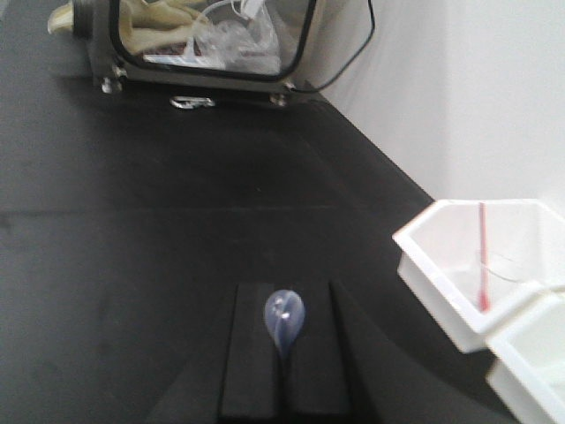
Q1. Which one is deeper in the image, pixel (314, 171) or pixel (484, 289)?
A1. pixel (314, 171)

Q2. How far off is pixel (499, 380) from whoever took this picture? Report lengths in m. A rough figure will do.
A2. 0.46 meters

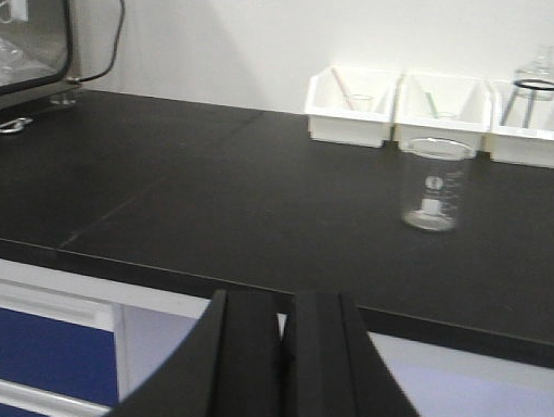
Q3. Which one is deeper in the image, pixel (239, 403) or pixel (495, 243)?
A3. pixel (495, 243)

Q4. How far off is pixel (387, 361) from whoever took this picture? Report lengths in m. A rough figure will do.
A4. 0.49 meters

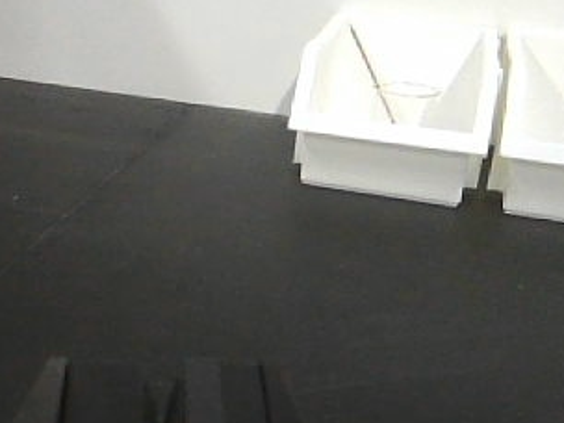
Q5. Which one is deeper in the image, pixel (15, 321) or pixel (429, 223)?
A5. pixel (429, 223)

Q6. How far off is pixel (433, 305) from whoever took this picture? Report lengths in m. A rough figure will do.
A6. 0.59 meters

